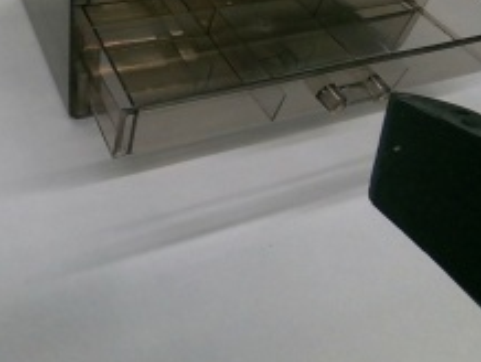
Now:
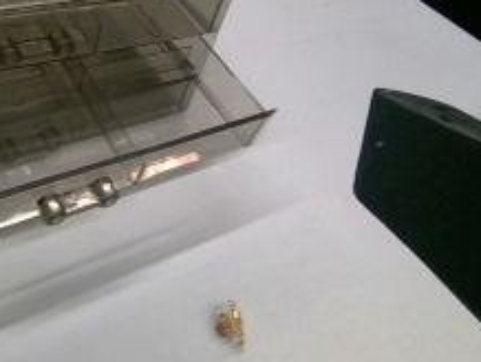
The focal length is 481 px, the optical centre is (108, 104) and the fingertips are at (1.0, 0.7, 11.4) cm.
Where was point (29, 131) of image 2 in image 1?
[268, 52]
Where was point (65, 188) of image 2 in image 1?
[343, 81]
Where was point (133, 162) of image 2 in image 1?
[398, 64]
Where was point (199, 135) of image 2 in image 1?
[460, 43]
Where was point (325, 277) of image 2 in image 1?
out of view
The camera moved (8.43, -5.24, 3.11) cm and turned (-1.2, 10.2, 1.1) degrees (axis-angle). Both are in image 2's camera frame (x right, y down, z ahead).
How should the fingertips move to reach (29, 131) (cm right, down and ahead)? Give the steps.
Same point in image 1: (268, 52)
Lens distortion: small
Corrected for the turn = (268, 52) rotated by (1.2, -10.2, -1.1) degrees = (177, 42)
Parallax in x = 177 - 29 = 148 px
Pixels from centre = 177 - 108 = 69 px
Depth = (focal length * move right - pixels from centre * move ahead) / parallax = (481 * 8.43 - 69 * 3.11) / 148 = (4054.83 - 214.59) / 148 = 3840.24 / 148 = 25.9 cm
Right of the camera = (x - centre x) * depth / focal length = (29 - 108) * 25.9 / 481 = -4.3 cm
Down from the camera = (y - centre y) * depth / focal length = (131 - 104) * 25.9 / 481 = 1.5 cm
Offset = (right, down, depth) - fingertips = (-4.3, 1.5, 25.9) - (1.0, 0.7, 11.4) = (-5.3, 0.8, 14.5) cm
Between the fingers? no
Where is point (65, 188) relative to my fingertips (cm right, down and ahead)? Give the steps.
Same point in image 1: (343, 81)
Lens distortion: small
Corrected for the turn = (343, 81) rotated by (1.2, -10.2, -1.1) degrees = (244, 69)
Parallax in x = 244 - 65 = 179 px
Pixels from centre = 244 - 108 = 136 px
Depth = (focal length * move right - pixels from centre * move ahead) / parallax = (481 * 8.43 - 136 * 3.11) / 179 = (4054.83 - 422.96) / 179 = 3631.87 / 179 = 20.3 cm
Right of the camera = (x - centre x) * depth / focal length = (65 - 108) * 20.3 / 481 = -1.8 cm
Down from the camera = (y - centre y) * depth / focal length = (188 - 104) * 20.3 / 481 = 3.5 cm
Offset = (right, down, depth) - fingertips = (-1.8, 3.5, 20.3) - (1.0, 0.7, 11.4) = (-2.8, 2.8, 8.9) cm
Between the fingers? no
